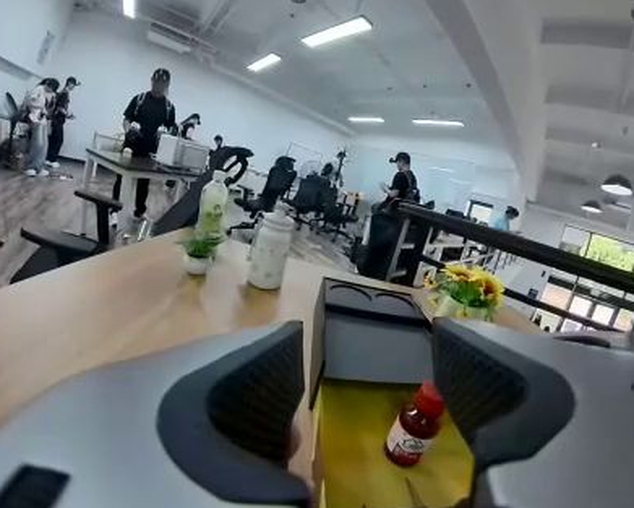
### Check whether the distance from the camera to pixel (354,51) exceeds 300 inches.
No.

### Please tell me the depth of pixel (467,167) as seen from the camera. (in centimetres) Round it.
Somewhere near 409 centimetres.

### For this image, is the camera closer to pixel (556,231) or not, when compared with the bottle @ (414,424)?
No.

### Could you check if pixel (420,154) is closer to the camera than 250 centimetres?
No.

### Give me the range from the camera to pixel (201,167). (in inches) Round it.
Estimated at 89 inches.

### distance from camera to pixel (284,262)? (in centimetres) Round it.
I'd say 56 centimetres.

